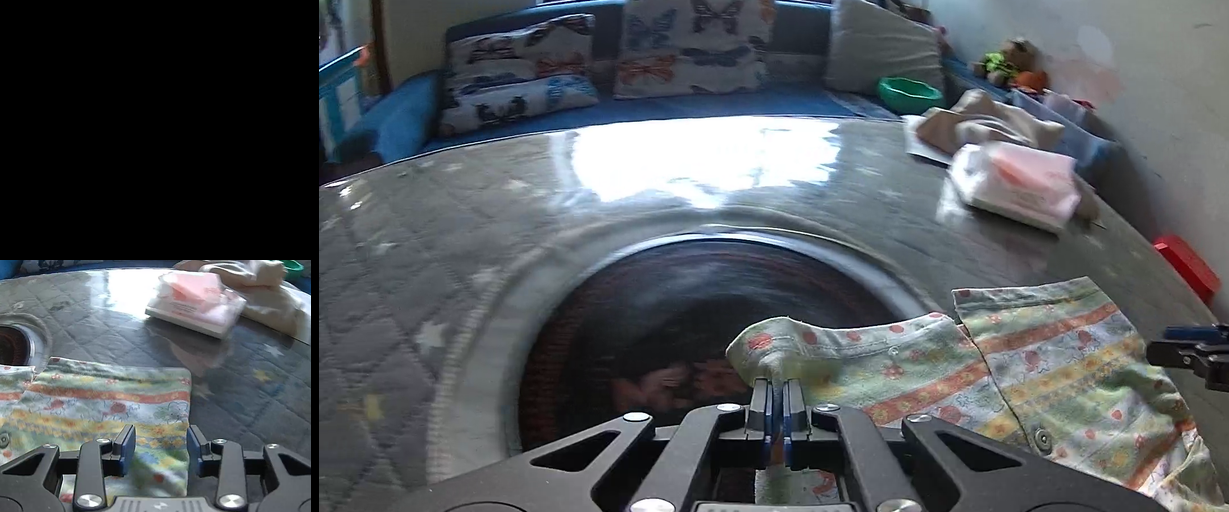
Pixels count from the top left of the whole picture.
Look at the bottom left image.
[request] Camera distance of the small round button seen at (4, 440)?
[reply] 17.7 cm
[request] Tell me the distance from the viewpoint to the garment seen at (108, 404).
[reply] 20.6 cm
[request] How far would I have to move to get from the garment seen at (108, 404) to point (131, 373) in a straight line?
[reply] 6.3 cm
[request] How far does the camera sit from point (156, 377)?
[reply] 25.2 cm
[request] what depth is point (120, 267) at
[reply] 139.9 cm
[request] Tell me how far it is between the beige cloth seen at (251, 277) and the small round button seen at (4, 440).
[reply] 42.1 cm
